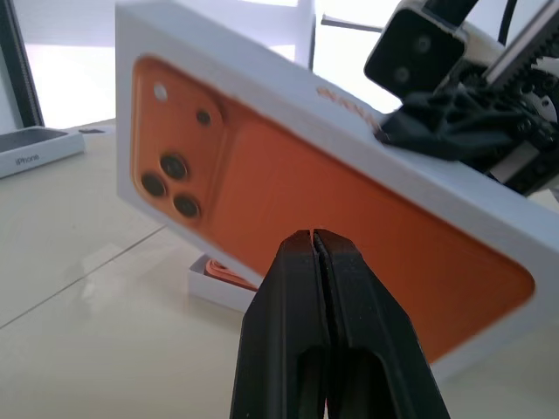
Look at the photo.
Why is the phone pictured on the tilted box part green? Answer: It isn't green; it's orange.
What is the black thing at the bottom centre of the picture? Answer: The gripper's fingers
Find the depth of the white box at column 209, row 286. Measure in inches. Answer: 9.9
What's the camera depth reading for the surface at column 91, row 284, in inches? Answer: 10.6
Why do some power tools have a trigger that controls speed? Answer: It lets the user start slowly for control and speed up when more is needed.
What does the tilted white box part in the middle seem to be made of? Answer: It seems to be made of stiff, smooth cardboard.
